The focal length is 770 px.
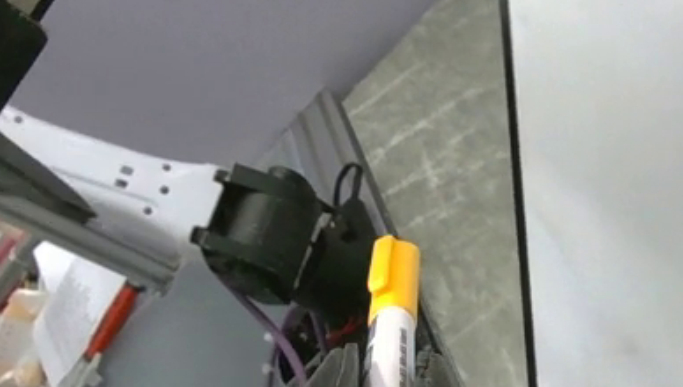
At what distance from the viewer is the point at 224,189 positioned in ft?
1.82

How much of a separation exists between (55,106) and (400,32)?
14.20 inches

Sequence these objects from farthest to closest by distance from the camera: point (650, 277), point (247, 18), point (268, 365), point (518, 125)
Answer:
point (247, 18)
point (268, 365)
point (518, 125)
point (650, 277)

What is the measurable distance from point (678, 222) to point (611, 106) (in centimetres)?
6.4

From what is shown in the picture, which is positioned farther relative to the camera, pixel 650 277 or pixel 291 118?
pixel 291 118

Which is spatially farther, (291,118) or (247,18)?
(291,118)

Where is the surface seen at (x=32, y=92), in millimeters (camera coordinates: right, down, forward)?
(-301, -96, 795)

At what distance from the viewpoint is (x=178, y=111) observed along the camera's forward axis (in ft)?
2.75

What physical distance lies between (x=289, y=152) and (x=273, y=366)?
267mm

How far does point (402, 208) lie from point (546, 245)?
0.894 feet

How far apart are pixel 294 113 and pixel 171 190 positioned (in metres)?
0.34

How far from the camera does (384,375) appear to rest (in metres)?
0.13

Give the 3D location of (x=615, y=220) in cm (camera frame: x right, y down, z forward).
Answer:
(13.1, 1.3, 35.5)

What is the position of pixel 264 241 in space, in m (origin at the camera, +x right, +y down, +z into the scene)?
(-0.052, 0.035, 0.536)

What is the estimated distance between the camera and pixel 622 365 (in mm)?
355

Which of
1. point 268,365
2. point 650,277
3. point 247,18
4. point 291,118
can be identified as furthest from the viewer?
point 291,118

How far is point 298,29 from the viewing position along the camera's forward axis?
2.662 feet

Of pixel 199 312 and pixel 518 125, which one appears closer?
pixel 518 125

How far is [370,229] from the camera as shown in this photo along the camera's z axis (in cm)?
66.4

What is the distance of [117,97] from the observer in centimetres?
81.4

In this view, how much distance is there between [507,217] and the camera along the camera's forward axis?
0.55m

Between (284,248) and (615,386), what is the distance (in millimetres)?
259

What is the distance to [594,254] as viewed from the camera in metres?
0.36
